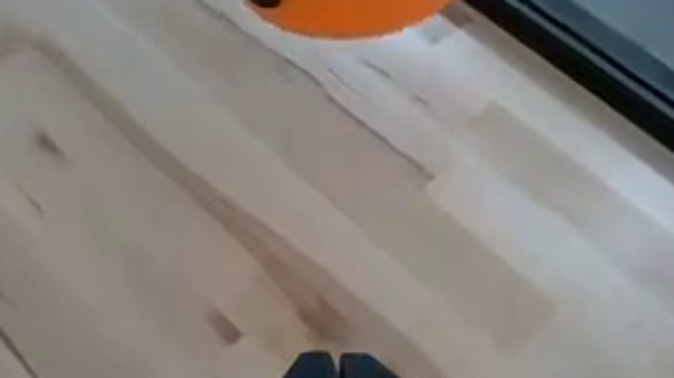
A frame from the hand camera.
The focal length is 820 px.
Give me the depth of pixel (530,3). In cm, please. ~54.4 cm
I'm checking: pixel (292,110) further than 30 cm from the camera? Yep
Let me check the distance from pixel (464,227) to pixel (399,204). In cm, please. ~3.7 cm
How far off is pixel (138,348) from pixel (432,67)? In cm, please. ~25.4 cm
the camera and pixel (138,348) more than 20 cm apart? Yep
Give the 3D distance separating pixel (74,272) and pixel (530,3). In cm, please. ~33.2 cm
Determine the additional camera distance of pixel (432,67) over pixel (464,227). In cm, please. ~7.1 cm
I want to know how far pixel (399,204) is from the camera. In cm, please. ~45.0 cm
